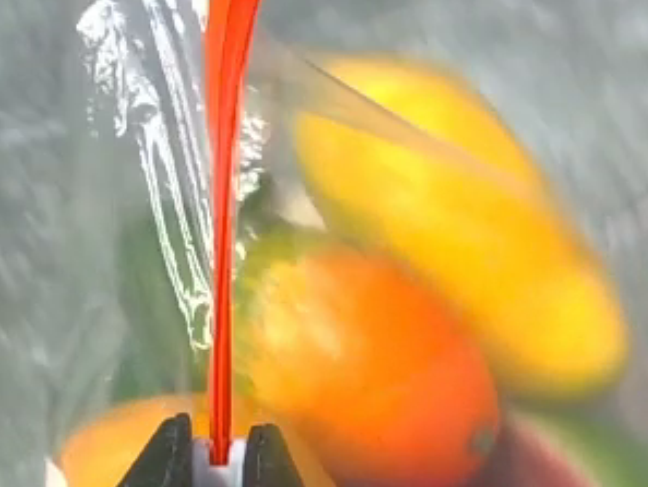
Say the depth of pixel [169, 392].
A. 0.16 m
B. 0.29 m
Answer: A
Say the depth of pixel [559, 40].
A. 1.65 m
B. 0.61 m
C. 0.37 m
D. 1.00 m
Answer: C
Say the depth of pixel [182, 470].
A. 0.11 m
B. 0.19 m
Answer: A
